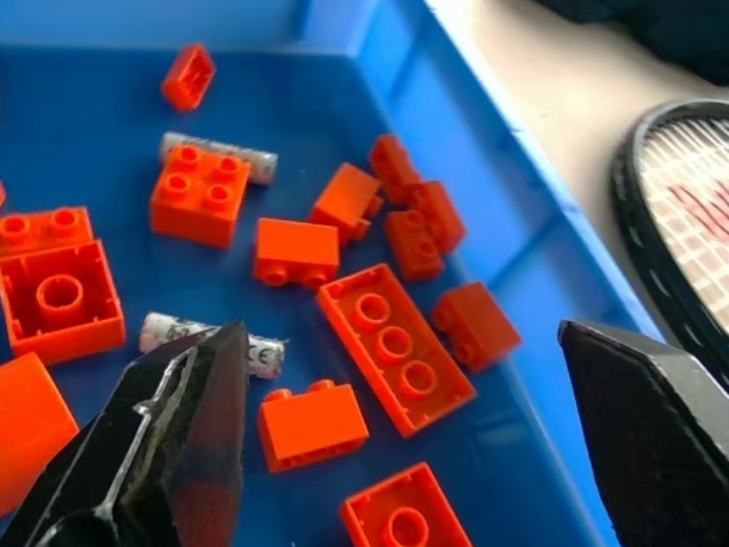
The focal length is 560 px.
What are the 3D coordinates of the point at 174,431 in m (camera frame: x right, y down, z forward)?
(-0.023, 0.019, 0.065)

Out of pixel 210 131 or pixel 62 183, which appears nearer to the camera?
pixel 62 183

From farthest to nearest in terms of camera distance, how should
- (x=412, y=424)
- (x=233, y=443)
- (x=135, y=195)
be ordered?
(x=135, y=195)
(x=412, y=424)
(x=233, y=443)

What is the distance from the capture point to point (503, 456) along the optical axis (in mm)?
196

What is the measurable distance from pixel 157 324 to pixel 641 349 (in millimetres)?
139

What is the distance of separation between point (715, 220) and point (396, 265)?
20.2 cm

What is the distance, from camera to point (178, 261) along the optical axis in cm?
20.2

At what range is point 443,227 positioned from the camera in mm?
234

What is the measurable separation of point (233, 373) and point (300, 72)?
0.23m

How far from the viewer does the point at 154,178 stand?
219 millimetres

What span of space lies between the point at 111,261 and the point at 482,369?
14.2 centimetres

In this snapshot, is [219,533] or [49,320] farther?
[49,320]

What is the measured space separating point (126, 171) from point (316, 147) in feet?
0.28

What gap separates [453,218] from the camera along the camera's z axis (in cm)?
23.6

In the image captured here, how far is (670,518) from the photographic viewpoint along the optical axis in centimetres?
6.9

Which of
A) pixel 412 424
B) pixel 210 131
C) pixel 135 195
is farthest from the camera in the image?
pixel 210 131

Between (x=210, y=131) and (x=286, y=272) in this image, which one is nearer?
(x=286, y=272)

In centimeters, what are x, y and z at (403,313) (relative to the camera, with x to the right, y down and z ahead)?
(1.4, 1.5, 20.7)

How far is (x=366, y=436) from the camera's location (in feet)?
0.56

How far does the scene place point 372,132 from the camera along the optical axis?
27.2cm

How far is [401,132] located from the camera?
0.27 m

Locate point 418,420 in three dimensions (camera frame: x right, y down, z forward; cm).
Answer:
(1.8, 4.9, 18.5)

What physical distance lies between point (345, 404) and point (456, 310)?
0.06m
